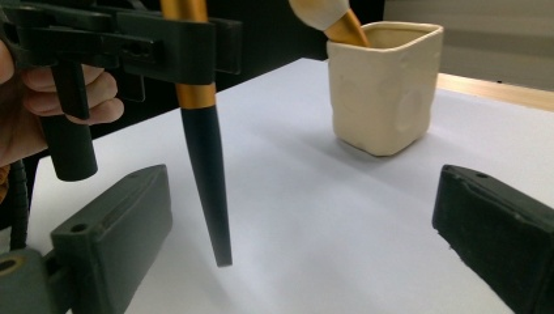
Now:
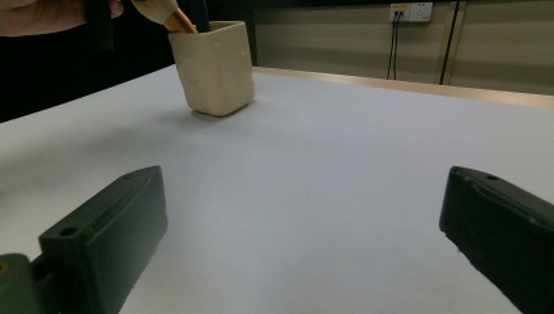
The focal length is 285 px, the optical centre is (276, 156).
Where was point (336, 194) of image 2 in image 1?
out of view
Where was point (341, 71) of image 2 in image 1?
[490, 59]
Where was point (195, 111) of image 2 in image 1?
[342, 141]
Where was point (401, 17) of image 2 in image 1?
out of view
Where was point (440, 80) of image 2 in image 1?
out of view
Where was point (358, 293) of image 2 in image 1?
out of view
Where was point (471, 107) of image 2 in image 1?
out of view
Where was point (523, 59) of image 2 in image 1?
out of view
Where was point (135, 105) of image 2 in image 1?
[265, 116]
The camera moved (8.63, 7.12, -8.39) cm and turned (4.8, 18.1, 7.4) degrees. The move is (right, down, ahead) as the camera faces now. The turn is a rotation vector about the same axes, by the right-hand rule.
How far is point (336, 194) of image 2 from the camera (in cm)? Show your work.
Match in image 1: out of view, so can't triangulate
Depth by eye: about 23.3 cm
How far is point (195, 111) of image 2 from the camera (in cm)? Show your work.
Match in image 1: (342, 141)
Lens distortion: small
With the camera's turn undone = (342, 141) rotated by (-4.8, -18.1, -7.4) degrees = (250, 163)
Shift in x = 250 - 195 = 55 px
Pixels from centre = 250 - 276 = -26 px
Depth = (focal length * move right - pixels from centre * move ahead) / shift = (285 * 8.63 - (-26) * (-8.39)) / 55 = (2459.55 - 218.14) / 55 = 2241.41 / 55 = 40.8 cm
